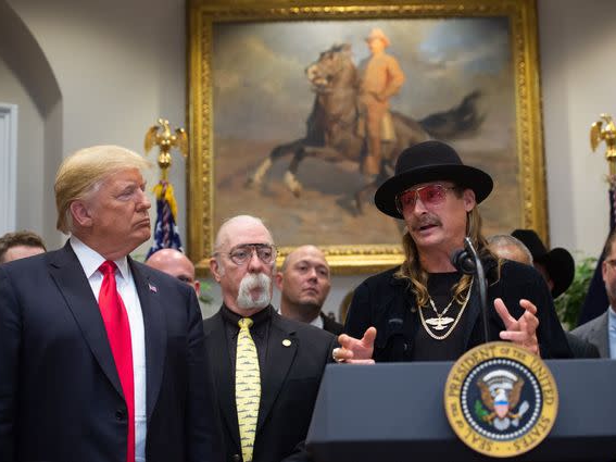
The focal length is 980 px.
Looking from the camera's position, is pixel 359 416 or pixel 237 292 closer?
pixel 359 416

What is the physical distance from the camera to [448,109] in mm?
9220

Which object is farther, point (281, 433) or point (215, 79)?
point (215, 79)

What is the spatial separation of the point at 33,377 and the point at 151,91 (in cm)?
631

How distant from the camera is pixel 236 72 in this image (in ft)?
30.1

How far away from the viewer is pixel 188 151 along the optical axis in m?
9.01

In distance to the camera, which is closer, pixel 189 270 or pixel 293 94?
pixel 189 270

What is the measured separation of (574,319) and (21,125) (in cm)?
515

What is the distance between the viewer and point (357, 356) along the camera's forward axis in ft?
10.3

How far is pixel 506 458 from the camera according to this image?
2282 mm

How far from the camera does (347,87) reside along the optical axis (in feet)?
30.1

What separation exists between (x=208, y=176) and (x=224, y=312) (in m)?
4.69

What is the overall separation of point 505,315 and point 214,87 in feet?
21.6

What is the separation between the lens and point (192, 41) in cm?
913

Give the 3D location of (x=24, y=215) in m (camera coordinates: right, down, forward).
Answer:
(-2.52, -0.14, 8.74)

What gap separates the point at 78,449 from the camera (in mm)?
3051

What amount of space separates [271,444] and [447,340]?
903 mm

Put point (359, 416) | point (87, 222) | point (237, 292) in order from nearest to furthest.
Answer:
point (359, 416)
point (87, 222)
point (237, 292)

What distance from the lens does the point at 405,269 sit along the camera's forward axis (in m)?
3.69

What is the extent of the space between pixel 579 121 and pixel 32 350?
23.3 ft

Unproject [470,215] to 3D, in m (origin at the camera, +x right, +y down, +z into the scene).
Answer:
(0.62, -0.06, 3.75)

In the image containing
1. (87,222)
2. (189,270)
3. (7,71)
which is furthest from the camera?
(7,71)

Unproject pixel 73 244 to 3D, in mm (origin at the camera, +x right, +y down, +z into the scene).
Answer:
(-817, 45, 3426)
